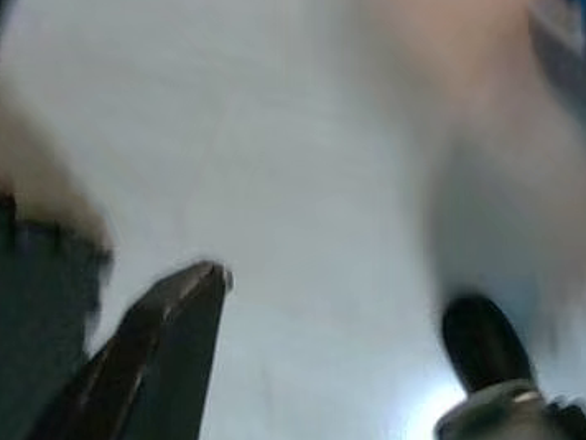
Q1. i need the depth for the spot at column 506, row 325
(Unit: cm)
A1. 61.2 centimeters

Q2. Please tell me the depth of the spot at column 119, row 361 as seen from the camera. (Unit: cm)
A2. 8.2 centimeters

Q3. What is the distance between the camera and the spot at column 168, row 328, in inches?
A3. 3.4 inches

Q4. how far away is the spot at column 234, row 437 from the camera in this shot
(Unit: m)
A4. 0.675 meters

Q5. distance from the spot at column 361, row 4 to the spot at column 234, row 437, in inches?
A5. 17.5 inches

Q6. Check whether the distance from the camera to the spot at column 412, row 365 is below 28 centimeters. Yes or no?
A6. No

